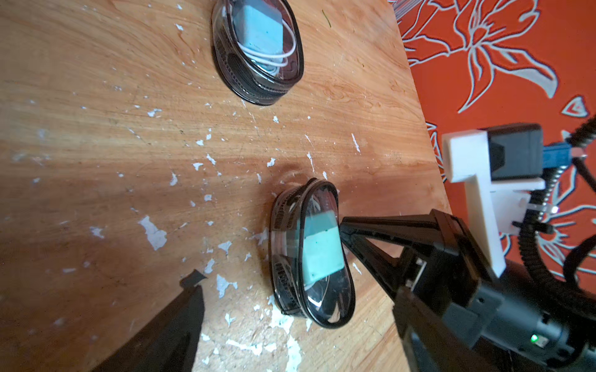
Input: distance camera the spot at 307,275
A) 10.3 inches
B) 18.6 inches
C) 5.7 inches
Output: C
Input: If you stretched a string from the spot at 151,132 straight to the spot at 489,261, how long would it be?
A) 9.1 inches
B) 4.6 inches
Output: A
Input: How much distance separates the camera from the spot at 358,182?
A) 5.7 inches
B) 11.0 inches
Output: B
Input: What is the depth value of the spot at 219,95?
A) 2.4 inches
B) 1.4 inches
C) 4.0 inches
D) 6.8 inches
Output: D
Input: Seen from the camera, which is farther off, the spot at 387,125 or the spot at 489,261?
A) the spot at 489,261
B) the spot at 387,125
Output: B
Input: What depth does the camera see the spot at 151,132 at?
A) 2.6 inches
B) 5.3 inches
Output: B
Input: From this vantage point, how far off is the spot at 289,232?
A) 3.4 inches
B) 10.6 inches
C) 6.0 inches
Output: C
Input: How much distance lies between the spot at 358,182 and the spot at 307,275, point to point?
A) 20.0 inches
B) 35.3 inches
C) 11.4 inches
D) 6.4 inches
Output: D
